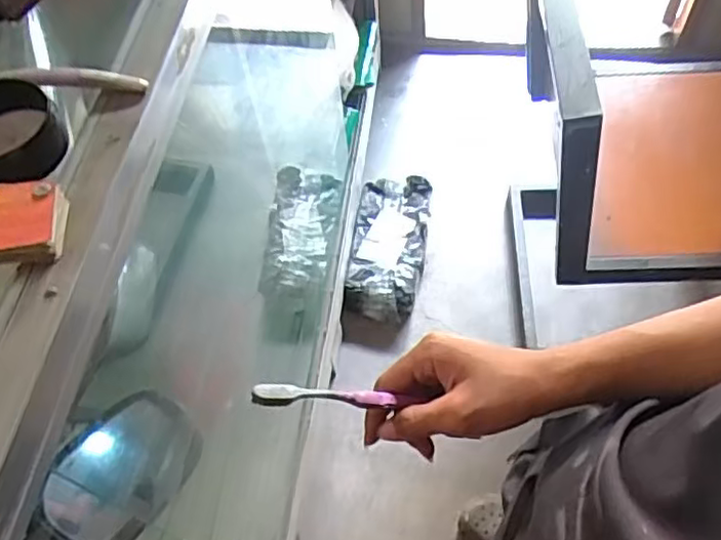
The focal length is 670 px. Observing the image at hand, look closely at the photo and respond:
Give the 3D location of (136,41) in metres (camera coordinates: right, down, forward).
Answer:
(-0.173, -0.177, 0.522)

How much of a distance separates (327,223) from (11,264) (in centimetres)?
118.5

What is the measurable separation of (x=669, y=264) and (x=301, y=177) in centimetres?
87.7

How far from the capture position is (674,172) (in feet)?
3.86

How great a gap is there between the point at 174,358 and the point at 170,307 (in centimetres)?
10.2

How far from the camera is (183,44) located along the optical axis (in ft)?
1.82

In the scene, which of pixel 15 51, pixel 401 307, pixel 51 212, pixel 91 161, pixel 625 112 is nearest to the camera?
pixel 51 212

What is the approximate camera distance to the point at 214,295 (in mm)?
1436

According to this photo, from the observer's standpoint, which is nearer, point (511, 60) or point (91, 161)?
point (91, 161)

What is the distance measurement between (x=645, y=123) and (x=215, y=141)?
3.131ft

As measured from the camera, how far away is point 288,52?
181.5 cm

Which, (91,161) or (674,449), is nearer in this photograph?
(674,449)

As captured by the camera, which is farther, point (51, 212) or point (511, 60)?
point (511, 60)

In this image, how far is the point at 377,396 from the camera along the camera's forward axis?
1.520ft

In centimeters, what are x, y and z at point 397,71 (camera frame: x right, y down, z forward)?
(10.1, -54.5, 181.8)

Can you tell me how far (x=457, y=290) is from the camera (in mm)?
1584

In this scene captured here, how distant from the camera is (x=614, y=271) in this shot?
1.12 m

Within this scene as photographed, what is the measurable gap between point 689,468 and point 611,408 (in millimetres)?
179

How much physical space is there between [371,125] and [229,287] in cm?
60.2

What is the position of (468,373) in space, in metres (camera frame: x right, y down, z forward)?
(0.072, 0.069, 0.449)

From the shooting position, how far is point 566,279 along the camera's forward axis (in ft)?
3.67

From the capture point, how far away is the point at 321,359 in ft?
4.68

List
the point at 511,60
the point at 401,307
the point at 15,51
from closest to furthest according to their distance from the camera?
the point at 15,51
the point at 401,307
the point at 511,60
